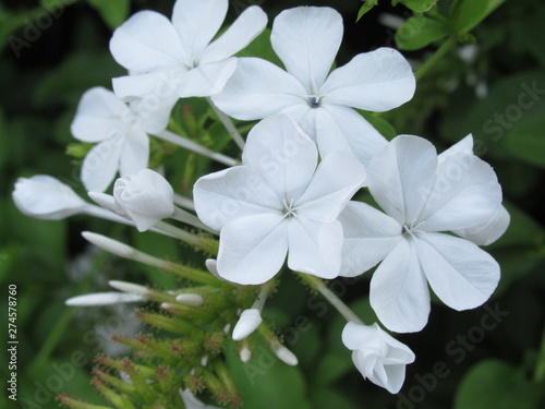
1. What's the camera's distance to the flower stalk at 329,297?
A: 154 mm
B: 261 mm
A
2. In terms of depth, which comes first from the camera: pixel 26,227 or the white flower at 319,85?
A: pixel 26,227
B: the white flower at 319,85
B
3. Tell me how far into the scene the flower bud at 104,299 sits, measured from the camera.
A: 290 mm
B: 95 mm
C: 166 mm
C
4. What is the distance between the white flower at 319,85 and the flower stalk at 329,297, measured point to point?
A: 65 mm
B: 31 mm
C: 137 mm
B
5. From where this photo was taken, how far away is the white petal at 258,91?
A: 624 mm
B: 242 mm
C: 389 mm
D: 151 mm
D
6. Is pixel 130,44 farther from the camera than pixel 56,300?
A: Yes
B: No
B
